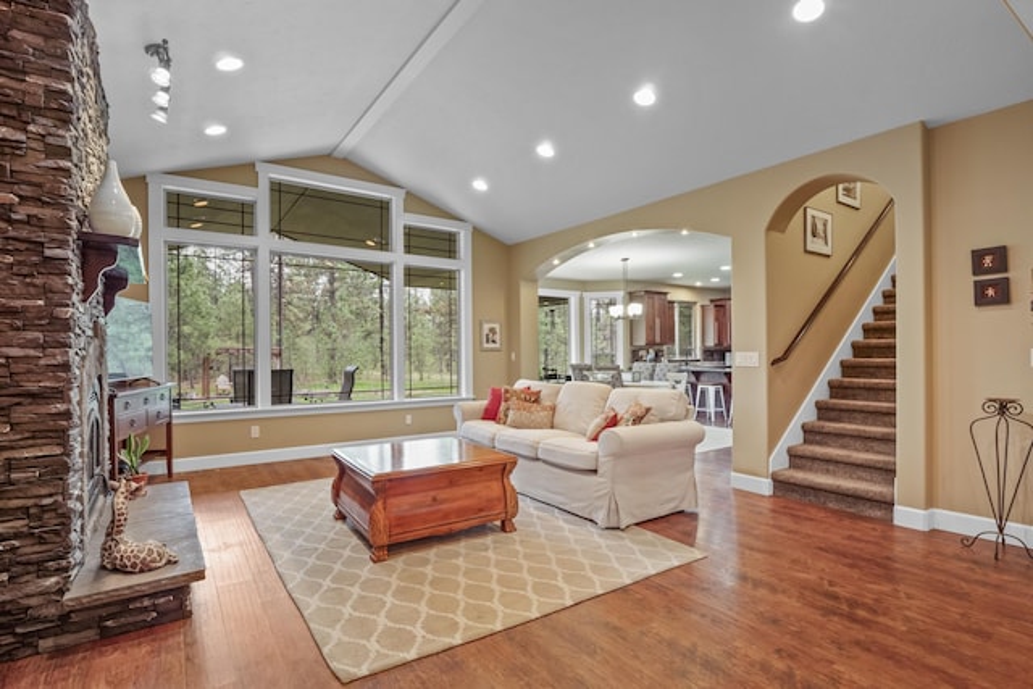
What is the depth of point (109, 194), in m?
2.705
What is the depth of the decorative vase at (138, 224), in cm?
281.8
